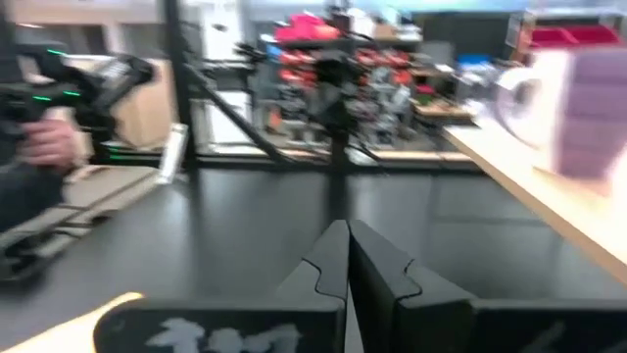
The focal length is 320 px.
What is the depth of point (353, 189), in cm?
64.5
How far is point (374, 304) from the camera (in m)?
0.072
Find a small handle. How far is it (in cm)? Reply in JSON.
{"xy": [519, 75], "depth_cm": 27.1}
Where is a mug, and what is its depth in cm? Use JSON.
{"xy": [566, 122], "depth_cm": 25.1}
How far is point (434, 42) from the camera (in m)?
3.479
